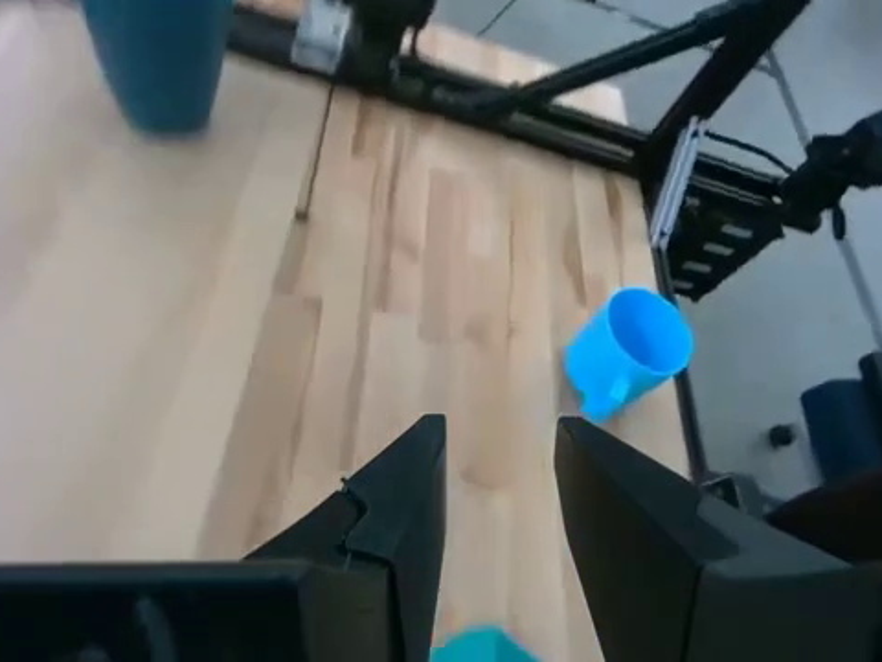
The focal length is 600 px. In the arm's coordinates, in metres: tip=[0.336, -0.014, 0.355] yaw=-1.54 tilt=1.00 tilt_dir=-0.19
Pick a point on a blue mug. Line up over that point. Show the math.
Blue mug: pixel (621, 376)
Going straight down, the gripper lands at: (327, 626)
Gap right in the image ≈ 0.231 m
Gap up in the image ≈ 0.215 m
Image right, in the arm's axes = (cos(yaw), sin(yaw)) = (cos(-1.54), sin(-1.54)) = (0.031, -1.000)
Image up, in the arm's axes = (-sin(yaw), cos(yaw)) = (1.000, 0.031)
Move = gap right × image right + gap up × image up = 0.231 × (0.031, -1.000) + 0.215 × (1.000, 0.031) = (0.222, -0.224) m
Target = tip + move = (0.336, -0.014) + (0.222, -0.224) = (0.558, -0.238) m
Length of the move = √(0.222² + (-0.224)²) = 0.315 m
Lined up to begin with (within 0.02 m)? 0.315 ≥ 0.02, so no
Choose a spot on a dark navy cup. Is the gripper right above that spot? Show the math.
Dark navy cup: pixel (160, 37)
Going straight down, the gripper lands at: (327, 626)
Gap right in the image ≈ -0.133 m
Gap up in the image ≈ 0.252 m
Image right, in the arm's axes = (cos(yaw), sin(yaw)) = (cos(-1.54), sin(-1.54)) = (0.031, -1.000)
Image up, in the arm's axes = (-sin(yaw), cos(yaw)) = (1.000, 0.031)
Move = gap right × image right + gap up × image up = -0.133 × (0.031, -1.000) + 0.252 × (1.000, 0.031) = (0.248, 0.141) m
Target = tip + move = (0.336, -0.014) + (0.248, 0.141) = (0.584, 0.127) m
Length of the move = √(0.248² + 0.141²) = 0.285 m
Lined up (within 0.02 m)? 0.285 ≥ 0.02, so no
